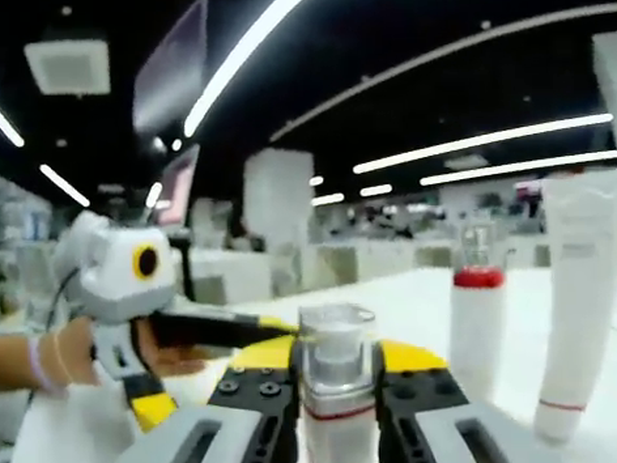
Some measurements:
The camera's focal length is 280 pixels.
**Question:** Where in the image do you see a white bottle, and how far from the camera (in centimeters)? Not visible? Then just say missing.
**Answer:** x=337, y=432, 8.7 cm

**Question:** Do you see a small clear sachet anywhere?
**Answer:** no

